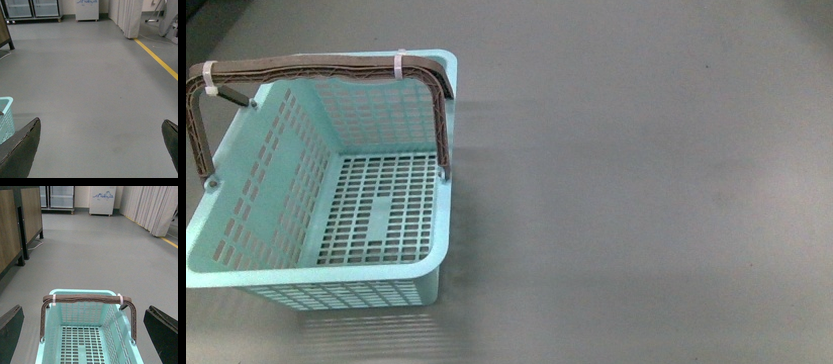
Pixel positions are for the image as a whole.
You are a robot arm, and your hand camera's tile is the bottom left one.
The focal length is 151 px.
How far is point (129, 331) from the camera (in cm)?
44.9
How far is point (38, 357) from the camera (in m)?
0.39
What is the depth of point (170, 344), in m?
0.08
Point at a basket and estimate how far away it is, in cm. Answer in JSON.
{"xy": [115, 326], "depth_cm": 56.2}
